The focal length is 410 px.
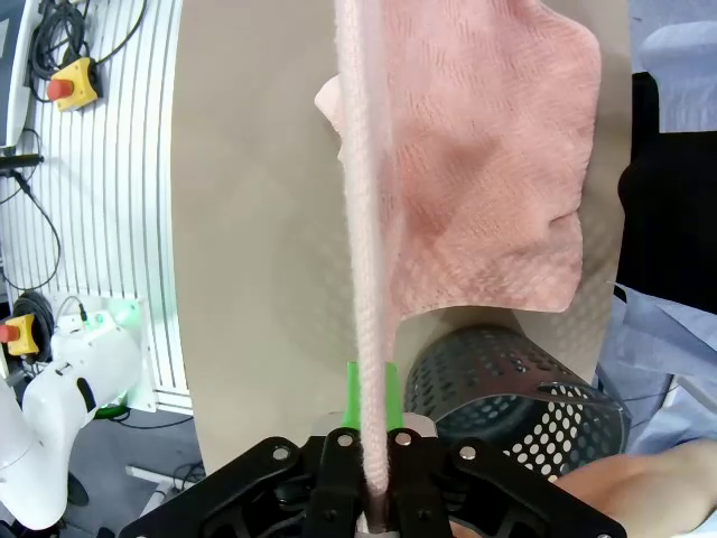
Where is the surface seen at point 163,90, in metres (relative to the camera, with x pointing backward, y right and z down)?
(-0.569, -0.330, -0.311)

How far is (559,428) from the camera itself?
0.464 metres

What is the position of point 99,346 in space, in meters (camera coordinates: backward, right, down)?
(-0.603, -0.461, 0.123)

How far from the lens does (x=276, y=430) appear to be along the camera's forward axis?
1.829 feet

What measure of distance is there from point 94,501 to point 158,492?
78.9 centimetres

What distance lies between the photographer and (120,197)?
61.6 centimetres

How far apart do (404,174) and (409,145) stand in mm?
31

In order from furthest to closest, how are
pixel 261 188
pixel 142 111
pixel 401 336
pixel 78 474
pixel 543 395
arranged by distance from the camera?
pixel 78 474
pixel 142 111
pixel 401 336
pixel 261 188
pixel 543 395

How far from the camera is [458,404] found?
314mm

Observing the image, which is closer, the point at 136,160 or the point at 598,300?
the point at 598,300

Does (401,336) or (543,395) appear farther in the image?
(401,336)

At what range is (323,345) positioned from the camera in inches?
20.34

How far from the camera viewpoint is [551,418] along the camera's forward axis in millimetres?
485

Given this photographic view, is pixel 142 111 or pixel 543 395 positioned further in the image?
pixel 142 111

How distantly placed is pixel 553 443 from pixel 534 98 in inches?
17.09

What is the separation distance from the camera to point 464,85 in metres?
0.384

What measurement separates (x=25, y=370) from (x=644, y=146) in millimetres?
1207

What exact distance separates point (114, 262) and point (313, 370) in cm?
43.3

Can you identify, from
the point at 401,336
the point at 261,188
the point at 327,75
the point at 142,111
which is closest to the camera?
the point at 327,75

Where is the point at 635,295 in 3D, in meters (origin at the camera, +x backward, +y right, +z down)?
(-0.429, 0.347, 0.023)

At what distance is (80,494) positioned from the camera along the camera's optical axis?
190.7cm

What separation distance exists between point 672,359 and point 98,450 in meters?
2.462

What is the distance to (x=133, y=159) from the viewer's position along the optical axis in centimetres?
59.9
